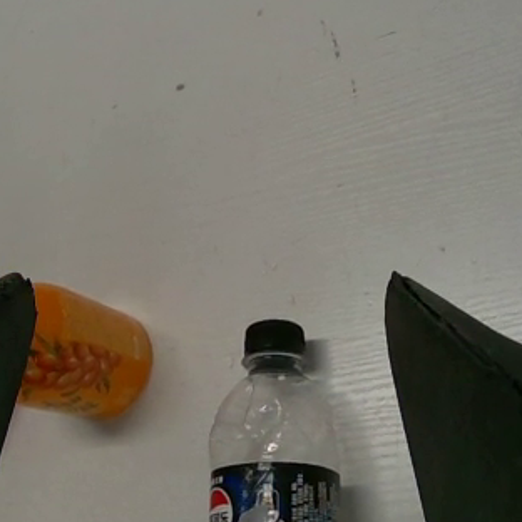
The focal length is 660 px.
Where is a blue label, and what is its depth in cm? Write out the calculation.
Position in the image: (275, 511)
Edge pixels: (210, 515), (337, 520)
Size in the image = √((337 − 210)² + (520 − 515)²) = 127 px
Real size ≈ 5.3 cm
Distance = focal length × real size ÷ size in the image = 660 × 5.3 ÷ 127 = 27.5 cm
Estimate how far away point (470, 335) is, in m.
0.106
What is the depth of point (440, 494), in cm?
11.0
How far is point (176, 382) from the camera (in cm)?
36.5
